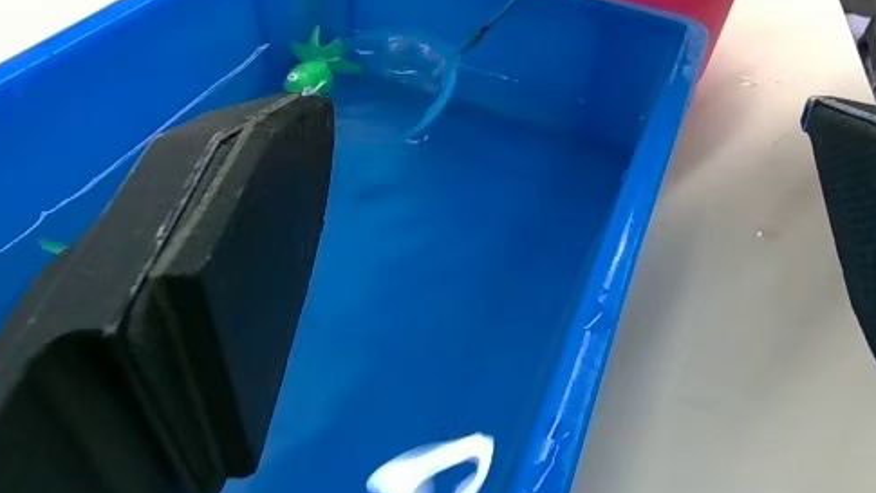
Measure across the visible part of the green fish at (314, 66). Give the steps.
Actual span ≈ 2.7 cm
Opposite edges: (298, 44), (331, 89)
Apparent span = √((331 - 298)² + (89 - 44)²) = 56 px
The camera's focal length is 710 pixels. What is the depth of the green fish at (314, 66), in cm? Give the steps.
Distance = focal length × actual span / apparent span = 710 × 2.7 / 56 = 34.2 cm
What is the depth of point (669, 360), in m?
0.247
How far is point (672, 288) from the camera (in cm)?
27.4
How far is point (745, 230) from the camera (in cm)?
30.6
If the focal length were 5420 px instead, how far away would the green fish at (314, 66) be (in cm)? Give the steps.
Distance = focal length × actual span / apparent span = 5420 × 2.7 / 56 = 261.3 cm
